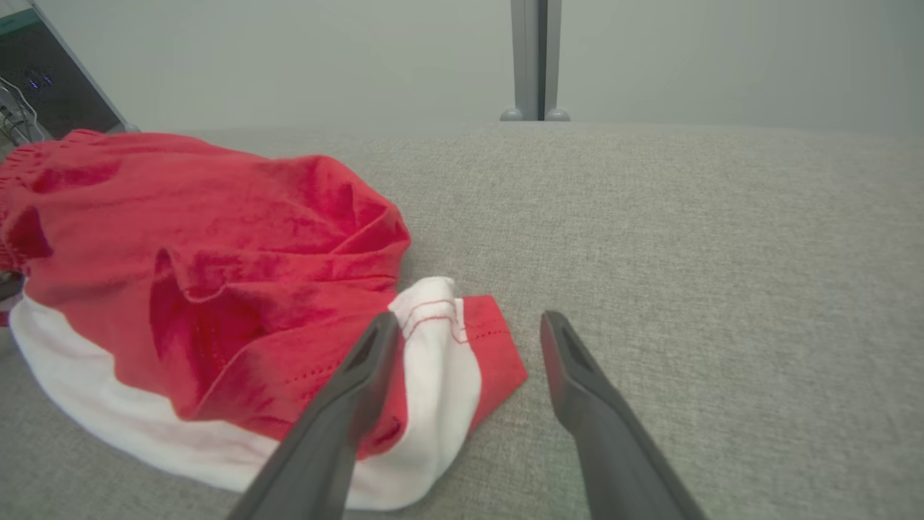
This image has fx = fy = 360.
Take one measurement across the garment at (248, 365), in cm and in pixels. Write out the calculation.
Actual size: about 12.0 cm
Endpoints: (231, 488), (278, 159)
Size in pixels = sqrt((278 - 231)^2 + (488 - 159)^2) = 332 px
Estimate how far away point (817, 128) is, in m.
0.469
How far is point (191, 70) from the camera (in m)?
0.704
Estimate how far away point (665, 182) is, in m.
0.194
